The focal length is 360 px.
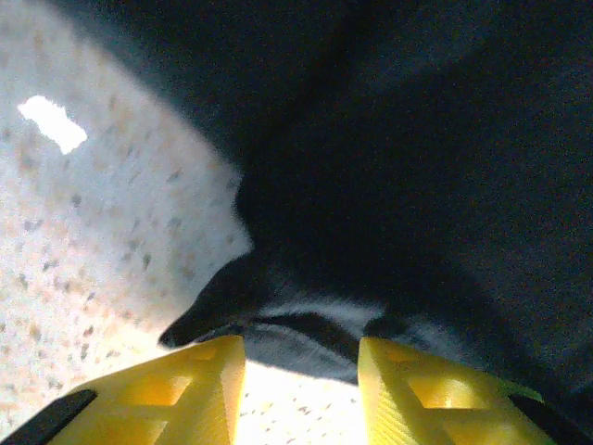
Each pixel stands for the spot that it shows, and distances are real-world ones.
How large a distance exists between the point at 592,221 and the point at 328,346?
0.081 m

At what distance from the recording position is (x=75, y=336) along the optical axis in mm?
94

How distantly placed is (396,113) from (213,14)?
4.2 centimetres

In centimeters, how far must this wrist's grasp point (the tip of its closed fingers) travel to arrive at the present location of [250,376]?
2.8

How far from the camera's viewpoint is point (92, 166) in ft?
0.243

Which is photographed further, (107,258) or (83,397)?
(107,258)

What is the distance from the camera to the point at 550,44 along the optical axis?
7.6cm

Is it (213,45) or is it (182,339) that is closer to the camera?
(213,45)

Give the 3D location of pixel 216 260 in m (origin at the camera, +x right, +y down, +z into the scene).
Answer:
(-0.020, 0.010, 0.090)

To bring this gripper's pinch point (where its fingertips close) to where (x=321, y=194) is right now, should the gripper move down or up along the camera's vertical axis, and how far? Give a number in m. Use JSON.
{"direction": "up", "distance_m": 0.041}

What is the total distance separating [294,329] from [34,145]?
75 millimetres

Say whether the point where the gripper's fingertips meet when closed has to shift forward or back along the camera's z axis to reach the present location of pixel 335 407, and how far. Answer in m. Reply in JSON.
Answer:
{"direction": "forward", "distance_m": 0.035}

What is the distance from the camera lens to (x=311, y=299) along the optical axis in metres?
0.094

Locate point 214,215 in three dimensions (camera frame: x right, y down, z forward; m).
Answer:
(-0.019, -0.002, 0.084)

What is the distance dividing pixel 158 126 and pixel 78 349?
66 mm

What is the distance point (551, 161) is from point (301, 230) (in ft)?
0.214

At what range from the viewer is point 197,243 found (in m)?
0.087

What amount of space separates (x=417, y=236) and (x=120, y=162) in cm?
7.3

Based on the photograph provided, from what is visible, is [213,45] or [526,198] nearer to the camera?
[213,45]

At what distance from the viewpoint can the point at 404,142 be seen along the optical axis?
0.082m

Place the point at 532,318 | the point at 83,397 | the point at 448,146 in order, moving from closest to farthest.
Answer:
the point at 83,397, the point at 448,146, the point at 532,318

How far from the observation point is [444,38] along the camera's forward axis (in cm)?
7.3

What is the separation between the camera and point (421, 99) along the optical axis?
79 millimetres

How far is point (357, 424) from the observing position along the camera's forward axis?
0.443ft

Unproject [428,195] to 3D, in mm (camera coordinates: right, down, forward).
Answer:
(33, -7, 89)

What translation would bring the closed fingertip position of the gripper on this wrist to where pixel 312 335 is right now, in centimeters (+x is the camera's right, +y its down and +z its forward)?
(0.3, -0.2, 1.0)

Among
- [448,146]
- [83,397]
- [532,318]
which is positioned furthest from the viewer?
[532,318]
